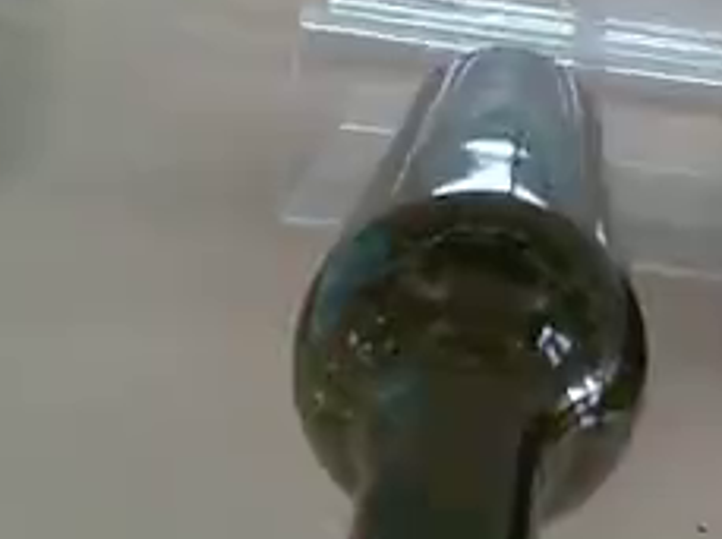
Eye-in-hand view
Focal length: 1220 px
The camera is 58.2 centimetres above the work surface.
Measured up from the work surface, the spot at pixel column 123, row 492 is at 0.0 centimetres.
